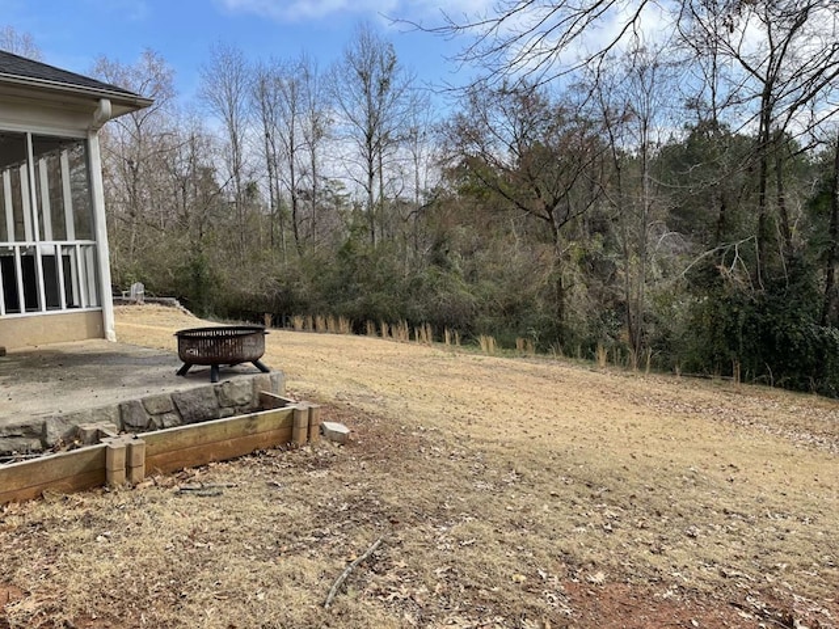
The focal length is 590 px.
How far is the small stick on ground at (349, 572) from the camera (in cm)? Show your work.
Endpoints: (381, 536), (323, 606)
True size ≈ 43.4 cm
Size in the image = √((381 - 323)² + (606 - 536)²) = 91 px
Distance from the camera = focal length · true size / size in the image = 590 · 43.4 / 91 = 281.4 cm
